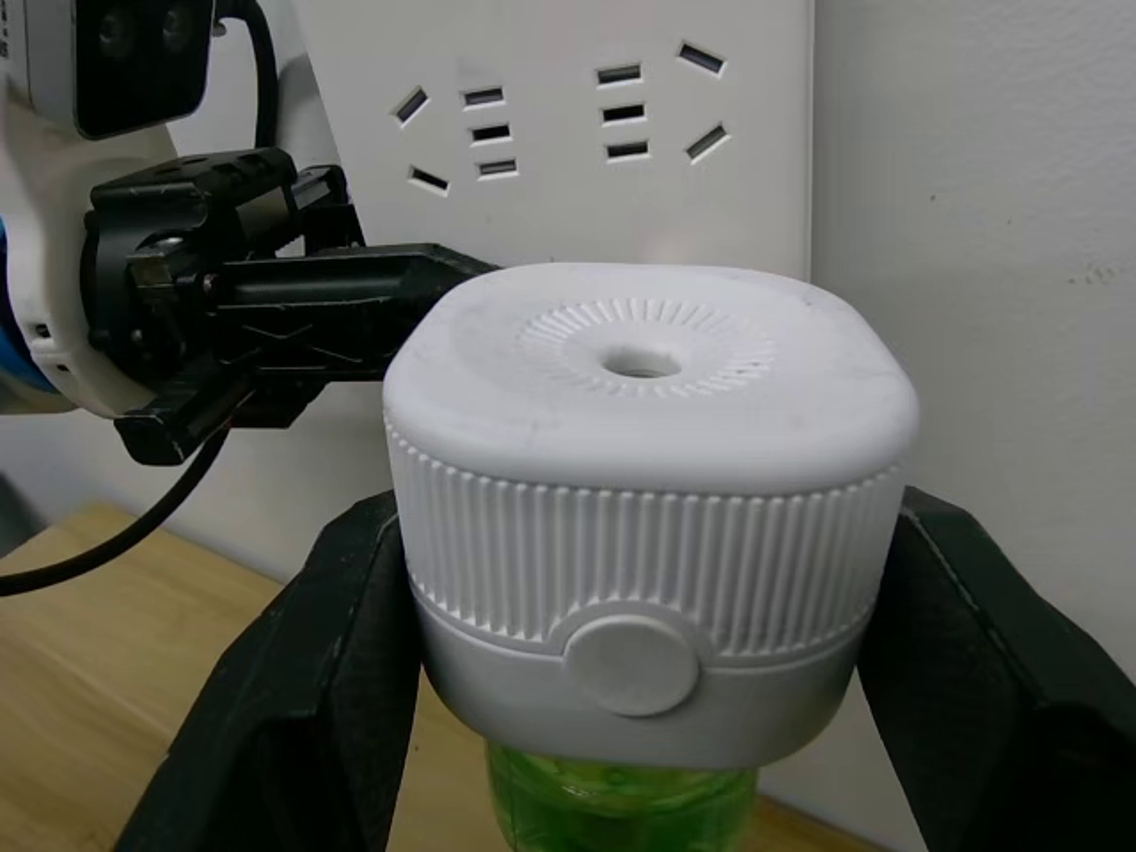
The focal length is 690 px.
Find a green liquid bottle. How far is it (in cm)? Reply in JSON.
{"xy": [613, 788], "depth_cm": 8.2}
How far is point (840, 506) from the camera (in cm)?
6.3
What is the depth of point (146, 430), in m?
0.12
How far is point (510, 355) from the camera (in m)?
0.08
